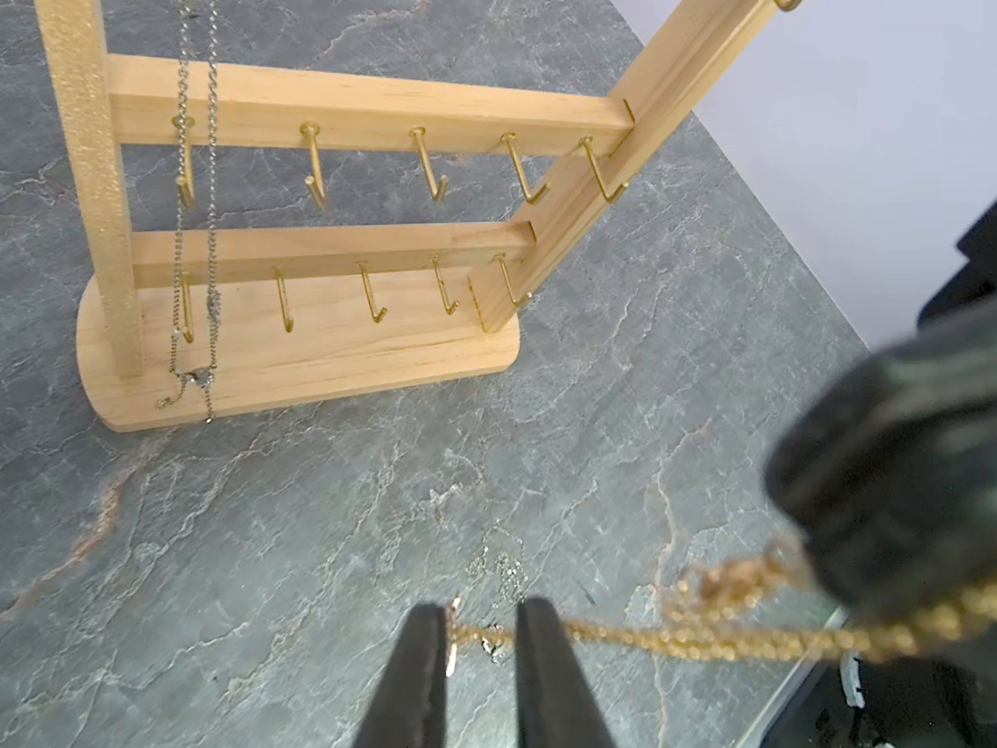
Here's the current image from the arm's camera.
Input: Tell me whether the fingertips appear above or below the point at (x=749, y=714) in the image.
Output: Above
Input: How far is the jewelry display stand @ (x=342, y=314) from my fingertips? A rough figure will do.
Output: About 0.28 meters
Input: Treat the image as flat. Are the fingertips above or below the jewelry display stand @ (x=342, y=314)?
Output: Below
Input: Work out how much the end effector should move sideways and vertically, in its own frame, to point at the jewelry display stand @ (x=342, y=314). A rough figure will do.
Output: Left: 0.08 meters and down: 0.08 meters
